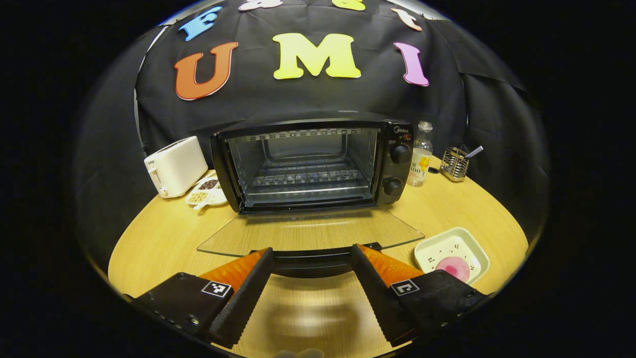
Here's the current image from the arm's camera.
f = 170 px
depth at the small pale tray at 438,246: 19.6 cm
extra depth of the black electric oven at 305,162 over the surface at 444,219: 17.9 cm
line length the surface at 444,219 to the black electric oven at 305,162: 37.6 cm
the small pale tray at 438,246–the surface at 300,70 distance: 71.6 cm
